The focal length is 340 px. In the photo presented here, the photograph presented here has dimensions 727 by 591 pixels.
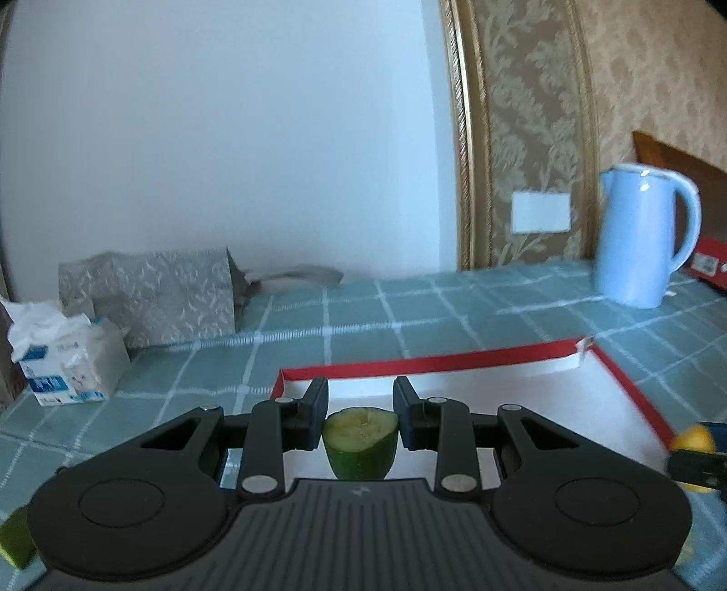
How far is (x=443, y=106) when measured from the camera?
0.60 m

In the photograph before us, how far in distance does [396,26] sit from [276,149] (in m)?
0.40

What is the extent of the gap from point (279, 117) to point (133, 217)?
404 mm

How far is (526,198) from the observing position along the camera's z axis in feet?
2.17

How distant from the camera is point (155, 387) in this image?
1.108 ft

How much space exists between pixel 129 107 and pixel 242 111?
288 mm

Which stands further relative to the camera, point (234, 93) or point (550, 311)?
point (234, 93)

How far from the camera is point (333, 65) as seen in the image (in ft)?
1.94

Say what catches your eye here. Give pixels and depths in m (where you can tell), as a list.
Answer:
- grey bag (155,296): 0.410 m
- red tray (427,363): 0.311 m
- tissue box (68,359)
- yellow chunk (693,439)

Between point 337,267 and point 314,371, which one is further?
point 337,267

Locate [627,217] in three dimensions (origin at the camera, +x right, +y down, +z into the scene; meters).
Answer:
(0.435, -0.139, 0.415)

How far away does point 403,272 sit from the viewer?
781 mm

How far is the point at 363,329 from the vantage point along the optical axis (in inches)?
17.38

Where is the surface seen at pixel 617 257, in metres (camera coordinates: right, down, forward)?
(0.429, -0.076, 0.446)

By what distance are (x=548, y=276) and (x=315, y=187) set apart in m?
0.50

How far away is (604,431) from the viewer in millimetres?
225

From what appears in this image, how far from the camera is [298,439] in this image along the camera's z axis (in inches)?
3.78

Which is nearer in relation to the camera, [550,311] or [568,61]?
[550,311]
